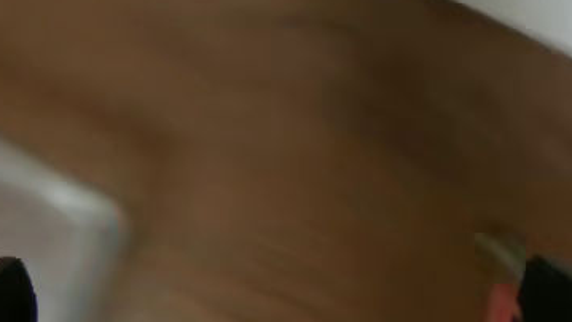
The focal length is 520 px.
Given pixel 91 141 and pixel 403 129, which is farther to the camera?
pixel 403 129

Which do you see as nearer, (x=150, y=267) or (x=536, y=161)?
(x=150, y=267)

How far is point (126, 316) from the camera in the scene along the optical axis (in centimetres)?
38.0

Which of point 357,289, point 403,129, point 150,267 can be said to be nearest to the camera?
point 150,267

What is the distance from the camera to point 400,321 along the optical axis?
424 mm

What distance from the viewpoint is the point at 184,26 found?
0.418 meters

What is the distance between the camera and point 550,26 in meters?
0.450

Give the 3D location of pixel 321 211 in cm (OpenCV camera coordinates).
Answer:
(2.8, 3.9, 42.2)

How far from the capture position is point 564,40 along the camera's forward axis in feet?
1.523

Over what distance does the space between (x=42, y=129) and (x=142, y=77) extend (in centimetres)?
8.5

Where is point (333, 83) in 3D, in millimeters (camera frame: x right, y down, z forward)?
(40, -66, 439)

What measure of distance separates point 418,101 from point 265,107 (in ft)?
0.447

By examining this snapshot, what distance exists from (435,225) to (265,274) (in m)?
0.148

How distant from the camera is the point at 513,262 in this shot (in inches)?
17.75

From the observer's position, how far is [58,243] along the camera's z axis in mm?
376

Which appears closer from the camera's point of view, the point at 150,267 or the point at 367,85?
the point at 150,267

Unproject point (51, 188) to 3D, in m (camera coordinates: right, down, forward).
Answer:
(-0.174, 0.020, 0.380)

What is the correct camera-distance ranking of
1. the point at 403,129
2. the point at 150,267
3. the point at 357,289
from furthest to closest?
the point at 403,129, the point at 357,289, the point at 150,267

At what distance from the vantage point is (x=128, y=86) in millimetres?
402

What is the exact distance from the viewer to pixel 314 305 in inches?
16.16

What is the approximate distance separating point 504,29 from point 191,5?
29.0 cm

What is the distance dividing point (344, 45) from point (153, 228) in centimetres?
22.0

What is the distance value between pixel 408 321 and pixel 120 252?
230 mm
